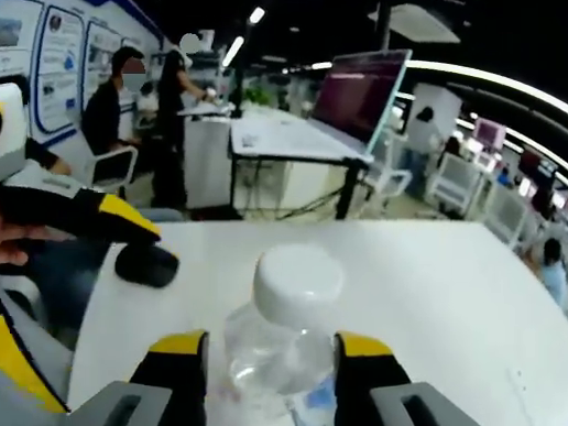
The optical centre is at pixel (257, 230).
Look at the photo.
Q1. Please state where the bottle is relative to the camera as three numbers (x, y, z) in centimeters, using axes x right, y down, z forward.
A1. (0.5, 4.8, 8.4)

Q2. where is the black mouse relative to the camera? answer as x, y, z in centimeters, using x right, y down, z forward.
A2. (-15.3, 4.5, 27.7)

